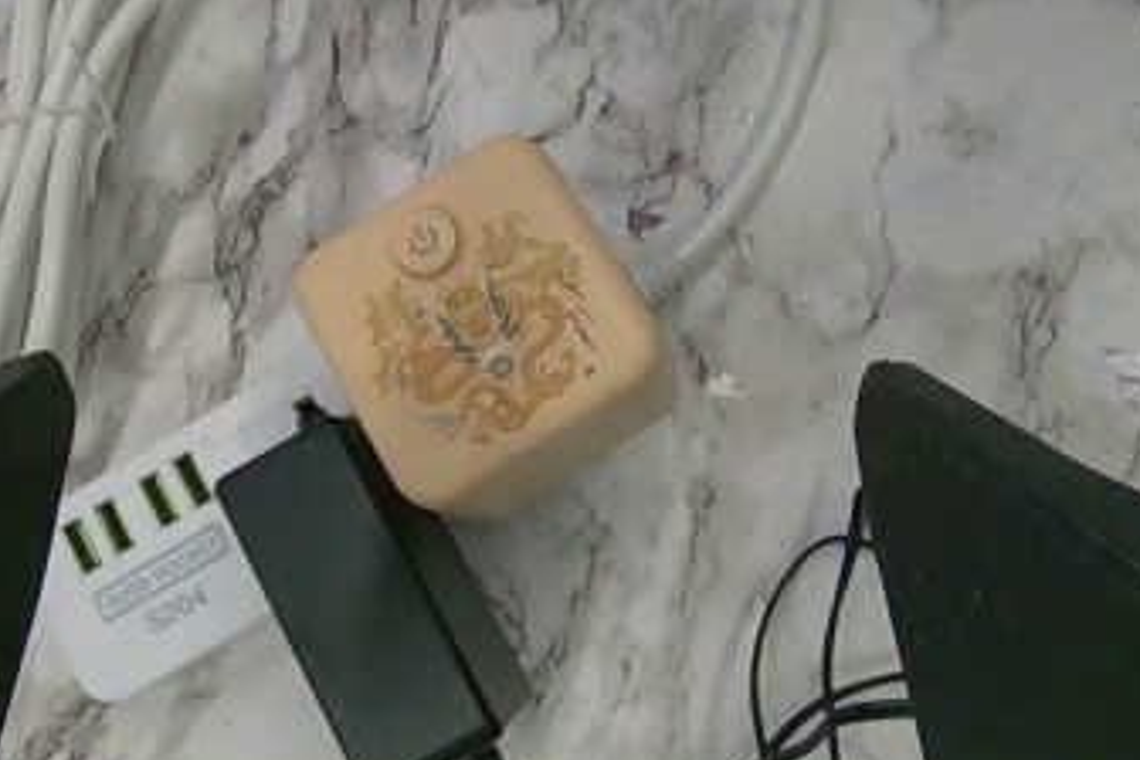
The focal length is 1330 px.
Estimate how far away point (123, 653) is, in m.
0.31
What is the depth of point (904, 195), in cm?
33.2
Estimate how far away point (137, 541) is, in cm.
31.2
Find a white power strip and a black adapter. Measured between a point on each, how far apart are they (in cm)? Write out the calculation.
White power strip: pixel (150, 581), depth ≈ 31.0 cm
Black adapter: pixel (385, 615), depth ≈ 25.8 cm
Gap in the image plane ≈ 6.1 cm
Depth gap = 31.0 - 25.8 = 5.2 cm
Total distance = √(gap in the image plane² + depth gap²) = √(6.1² + 5.2²) = 8.0 cm
